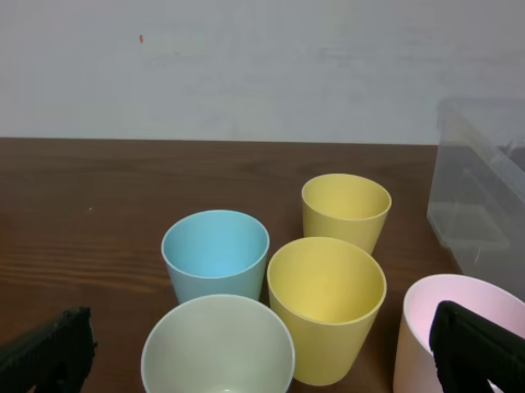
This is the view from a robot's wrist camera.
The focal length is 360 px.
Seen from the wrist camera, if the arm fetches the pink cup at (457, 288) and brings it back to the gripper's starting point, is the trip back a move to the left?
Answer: yes
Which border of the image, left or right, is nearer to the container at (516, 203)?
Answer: right
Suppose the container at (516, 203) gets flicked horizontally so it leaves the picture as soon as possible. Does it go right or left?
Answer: right
